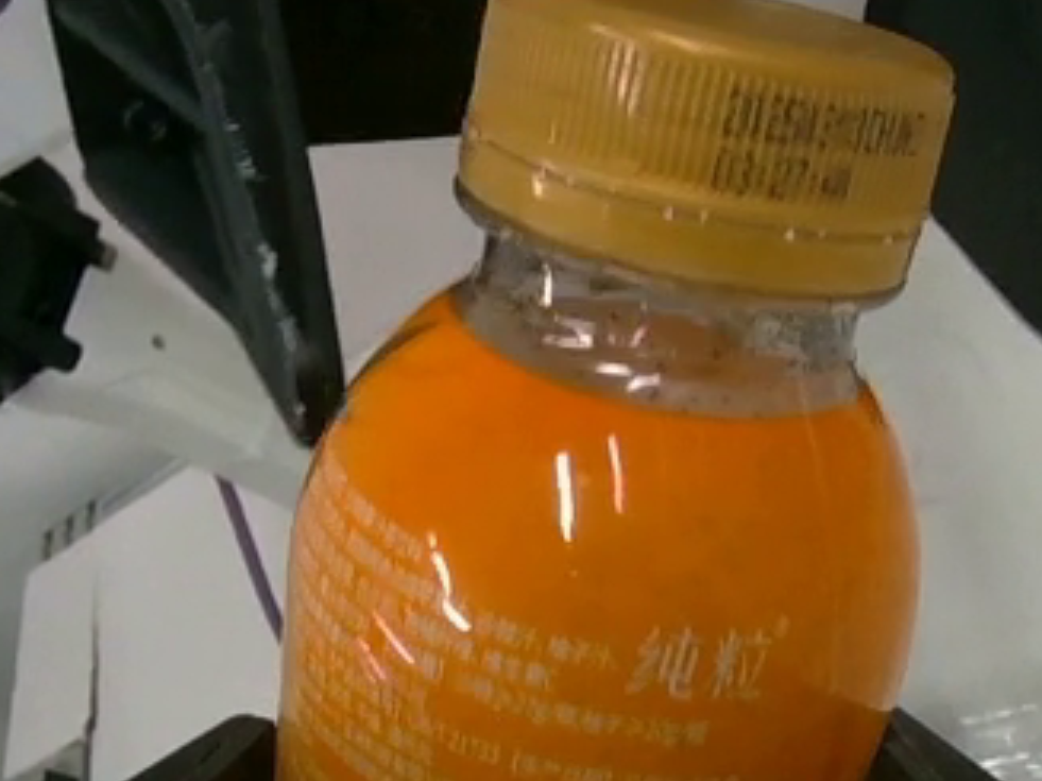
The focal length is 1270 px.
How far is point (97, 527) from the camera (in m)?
1.087
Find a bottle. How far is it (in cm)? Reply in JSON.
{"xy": [607, 562], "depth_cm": 9.7}
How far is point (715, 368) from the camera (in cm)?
10.2
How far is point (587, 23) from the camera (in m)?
0.090
